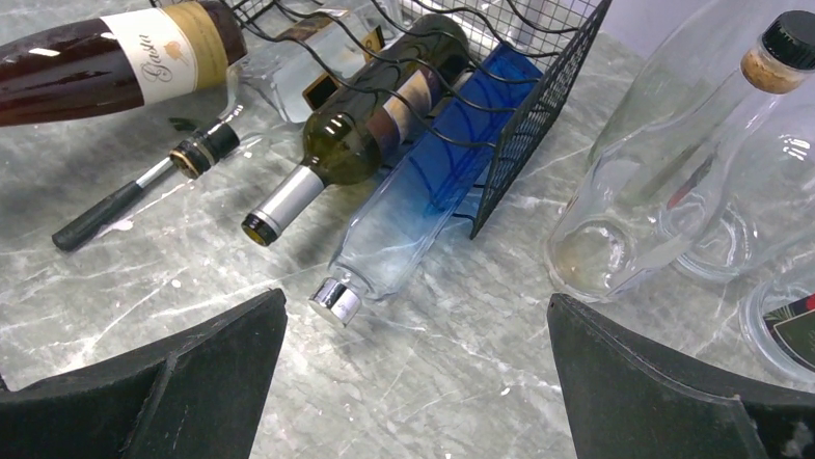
- Hand placement for shoving the wine bottle near 357,129 away from the gripper: left or right side of it, from the camera's view?
- Right.
- If this image were projected onto a thin translucent screen, which side of the black handle would the wine bottle near 357,129 seem to be on, right or left, to someone standing beside the projector?
- Right.
- If this photo were printed on thin paper and viewed from the printed side, on which side would the black handle be: right or left?
- Left.
